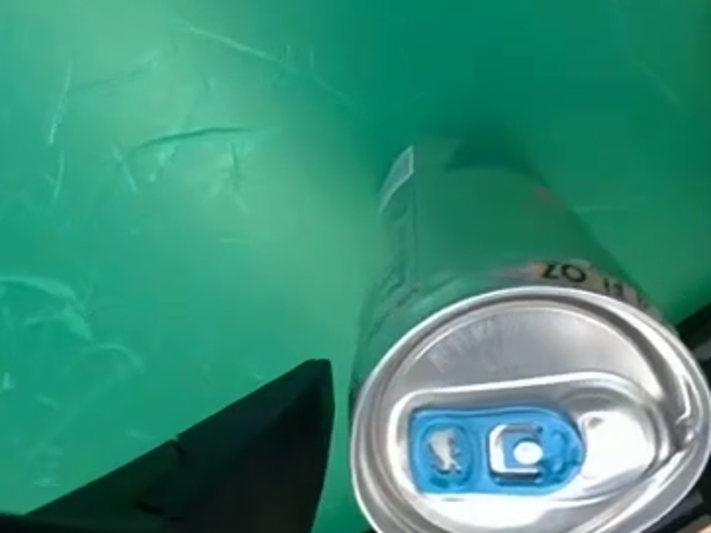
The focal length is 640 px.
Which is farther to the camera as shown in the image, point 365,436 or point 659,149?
point 659,149

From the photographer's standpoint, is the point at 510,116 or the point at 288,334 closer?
the point at 510,116

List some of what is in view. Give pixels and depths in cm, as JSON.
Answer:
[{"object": "slim can", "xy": [520, 418], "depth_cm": 8.6}]

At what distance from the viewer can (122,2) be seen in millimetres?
203

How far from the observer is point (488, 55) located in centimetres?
20.4

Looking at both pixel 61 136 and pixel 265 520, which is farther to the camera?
pixel 61 136

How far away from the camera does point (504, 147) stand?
211mm

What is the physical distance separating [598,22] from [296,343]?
15.2 cm

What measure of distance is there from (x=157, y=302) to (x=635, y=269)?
17.2 centimetres

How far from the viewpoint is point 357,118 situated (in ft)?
0.693

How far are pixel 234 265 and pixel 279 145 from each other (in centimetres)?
4.5

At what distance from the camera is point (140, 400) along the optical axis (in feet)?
0.803

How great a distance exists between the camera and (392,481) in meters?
0.092

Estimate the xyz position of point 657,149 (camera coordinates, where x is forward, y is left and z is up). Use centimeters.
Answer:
(21.0, -10.5, 4.1)

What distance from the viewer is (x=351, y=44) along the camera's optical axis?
0.671 feet

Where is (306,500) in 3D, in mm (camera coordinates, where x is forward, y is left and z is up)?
(93, 7, -34)

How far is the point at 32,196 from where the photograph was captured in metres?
0.223
